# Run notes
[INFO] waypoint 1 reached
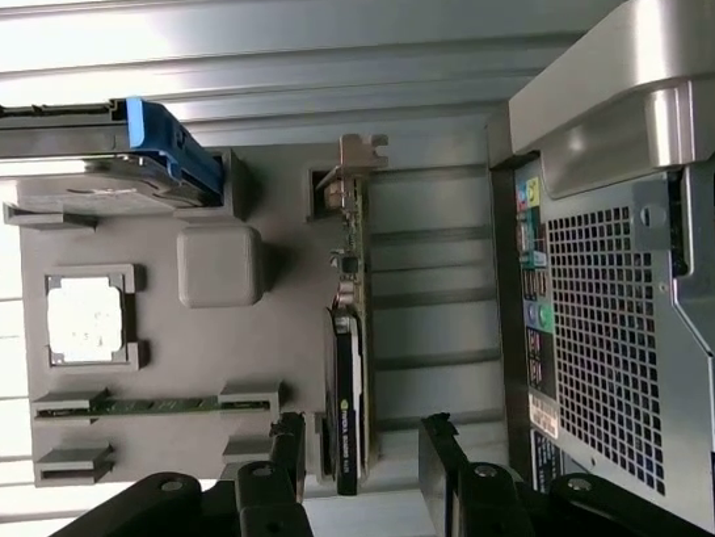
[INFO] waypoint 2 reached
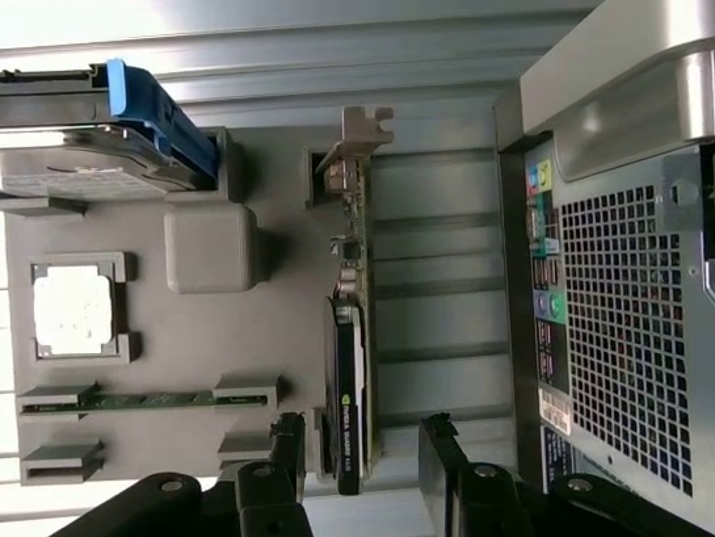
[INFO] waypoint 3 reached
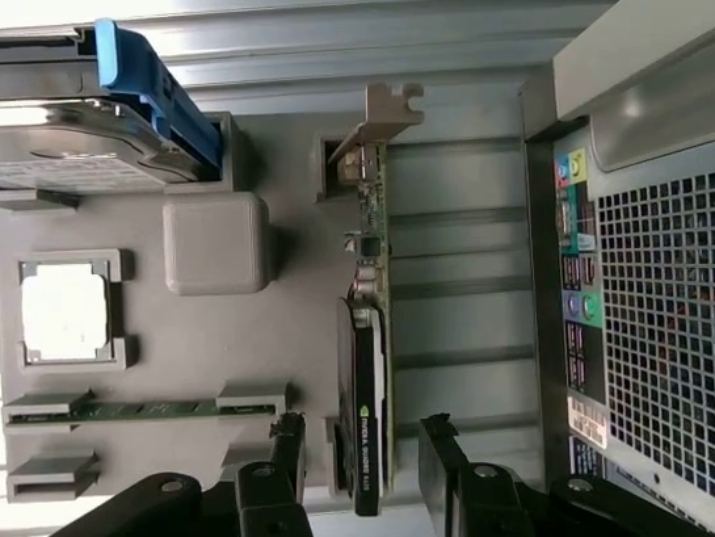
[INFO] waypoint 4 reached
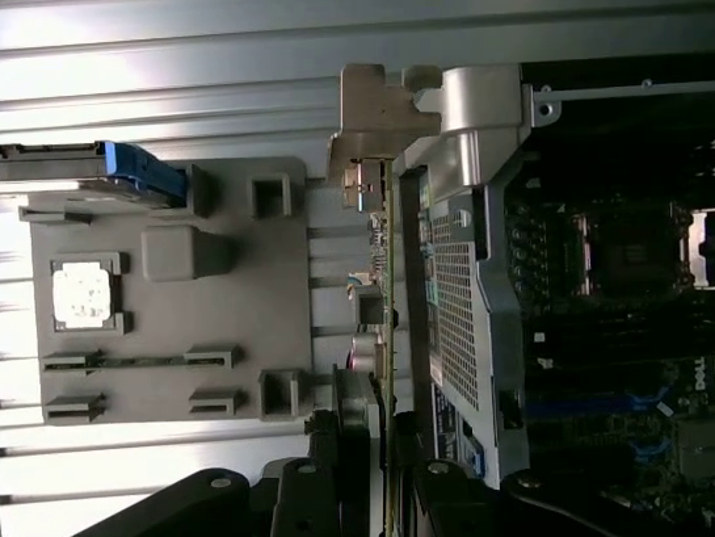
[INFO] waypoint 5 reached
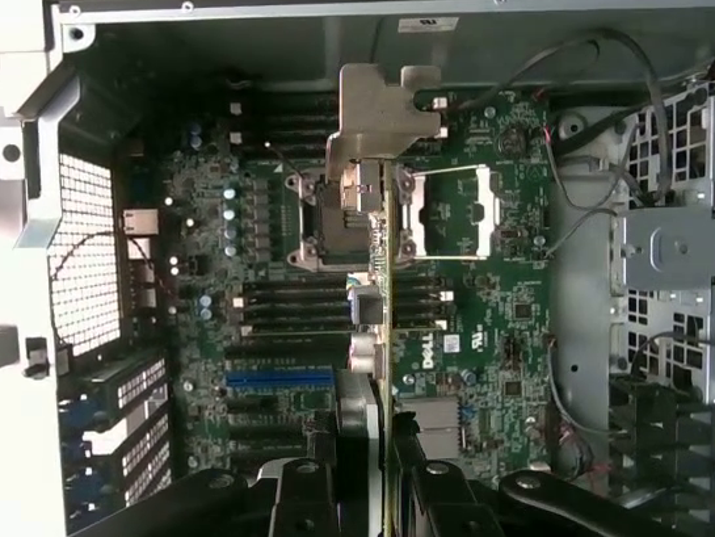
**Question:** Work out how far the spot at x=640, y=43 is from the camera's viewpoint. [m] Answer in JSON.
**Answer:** {"result_m": 0.310}

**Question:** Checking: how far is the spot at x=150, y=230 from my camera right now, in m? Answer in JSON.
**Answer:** {"result_m": 0.346}

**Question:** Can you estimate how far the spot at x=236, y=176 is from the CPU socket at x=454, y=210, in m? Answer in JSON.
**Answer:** {"result_m": 0.162}

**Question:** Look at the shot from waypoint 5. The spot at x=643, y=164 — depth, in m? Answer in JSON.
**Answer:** {"result_m": 0.378}

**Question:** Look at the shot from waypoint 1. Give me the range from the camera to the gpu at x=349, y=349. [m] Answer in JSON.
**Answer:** {"result_m": 0.248}

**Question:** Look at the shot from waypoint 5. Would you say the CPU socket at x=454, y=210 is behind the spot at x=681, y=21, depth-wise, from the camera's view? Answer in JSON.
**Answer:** {"result": true}

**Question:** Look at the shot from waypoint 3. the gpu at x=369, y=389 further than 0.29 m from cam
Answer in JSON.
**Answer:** {"result": false}

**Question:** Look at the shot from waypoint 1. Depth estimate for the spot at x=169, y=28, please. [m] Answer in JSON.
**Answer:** {"result_m": 0.323}

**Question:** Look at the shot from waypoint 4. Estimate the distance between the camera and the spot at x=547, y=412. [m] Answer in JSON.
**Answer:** {"result_m": 0.411}

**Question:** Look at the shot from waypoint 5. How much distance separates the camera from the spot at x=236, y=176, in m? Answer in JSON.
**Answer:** {"result_m": 0.375}

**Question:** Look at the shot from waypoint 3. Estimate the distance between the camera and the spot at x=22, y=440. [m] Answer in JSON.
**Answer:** {"result_m": 0.277}

